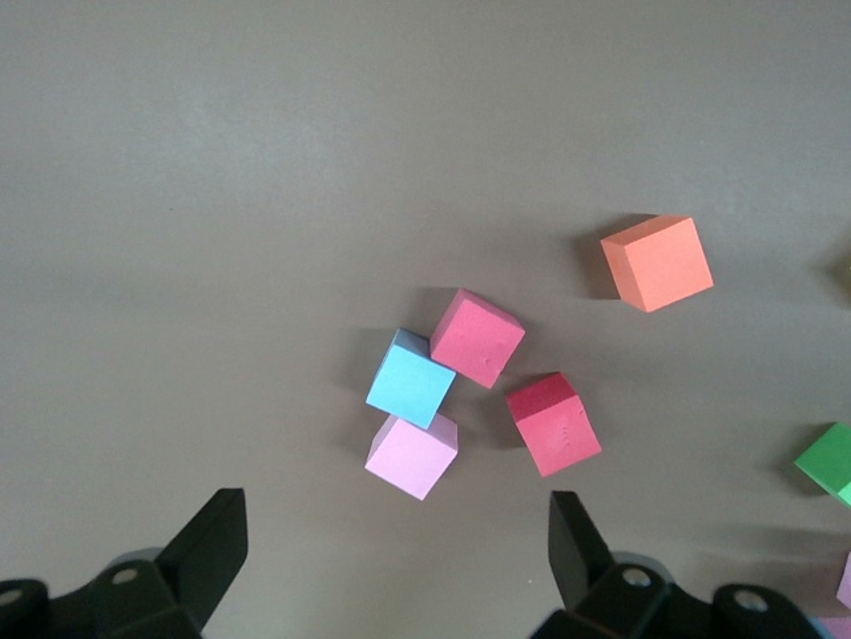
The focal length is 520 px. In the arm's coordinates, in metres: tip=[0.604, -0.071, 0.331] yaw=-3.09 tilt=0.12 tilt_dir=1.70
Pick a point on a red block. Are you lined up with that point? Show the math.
Red block: pixel (548, 412)
Spot straight below the gripper: (415, 315)
Offset right in the picture ≈ 0.116 m
Offset up in the picture ≈ -0.079 m
Picture right, in the arm's axes = (cos(yaw), sin(yaw)) = (cos(-3.09), sin(-3.09)) = (-0.999, -0.052)
Picture up, in the arm's axes = (-sin(yaw), cos(yaw)) = (0.052, -0.999)
Move = offset right * picture right + offset up * picture up = 0.116 * (-0.999, -0.052) + (-0.079) * (0.052, -0.999) = (-0.120, 0.073) m
Goal = tip + move = (0.604, -0.071) + (-0.120, 0.073) = (0.484, 0.002) m
Length of the move = sqrt((-0.120)^2 + 0.073^2) = 0.140 m
Lined up (within 0.02 m)? 0.140 >= 0.02, so no
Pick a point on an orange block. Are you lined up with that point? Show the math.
Orange block: pixel (657, 260)
Spot straight below the gripper: (415, 315)
Offset right in the picture ≈ 0.201 m
Offset up in the picture ≈ 0.054 m
Picture right, in the arm's axes = (cos(yaw), sin(yaw)) = (cos(-3.09), sin(-3.09)) = (-0.999, -0.052)
Picture up, in the arm's axes = (-sin(yaw), cos(yaw)) = (0.052, -0.999)
Move = offset right * picture right + offset up * picture up = 0.201 * (-0.999, -0.052) + 0.054 * (0.052, -0.999) = (-0.198, -0.064) m
Goal = tip + move = (0.604, -0.071) + (-0.198, -0.064) = (0.406, -0.135) m
Length of the move = sqrt((-0.198)^2 + (-0.064)^2) = 0.208 m
Lined up (within 0.02 m)? 0.208 >= 0.02, so no
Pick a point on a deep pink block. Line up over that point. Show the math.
Deep pink block: pixel (476, 336)
Spot straight below the gripper: (415, 315)
Offset right in the picture ≈ 0.053 m
Offset up in the picture ≈ -0.008 m
Picture right, in the arm's axes = (cos(yaw), sin(yaw)) = (cos(-3.09), sin(-3.09)) = (-0.999, -0.052)
Picture up, in the arm's axes = (-sin(yaw), cos(yaw)) = (0.052, -0.999)
Move = offset right * picture right + offset up * picture up = 0.053 * (-0.999, -0.052) + (-0.008) * (0.052, -0.999) = (-0.053, 0.005) m
Goal = tip + move = (0.604, -0.071) + (-0.053, 0.005) = (0.551, -0.066) m
Length of the move = sqrt((-0.053)^2 + 0.005^2) = 0.053 m
Lined up already (within 0.02 m)? 0.053 >= 0.02, so no
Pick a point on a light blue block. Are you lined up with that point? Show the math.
Light blue block: pixel (412, 385)
Spot straight below the gripper: (415, 315)
Offset right in the picture ≈ -0.003 m
Offset up in the picture ≈ -0.050 m
Picture right, in the arm's axes = (cos(yaw), sin(yaw)) = (cos(-3.09), sin(-3.09)) = (-0.999, -0.052)
Picture up, in the arm's axes = (-sin(yaw), cos(yaw)) = (0.052, -0.999)
Move = offset right * picture right + offset up * picture up = -0.003 * (-0.999, -0.052) + (-0.050) * (0.052, -0.999) = (0.000, 0.050) m
Goal = tip + move = (0.604, -0.071) + (0.000, 0.050) = (0.604, -0.021) m
Length of the move = sqrt(0.000^2 + 0.050^2) = 0.050 m
Lined up (within 0.02 m)? 0.050 >= 0.02, so no
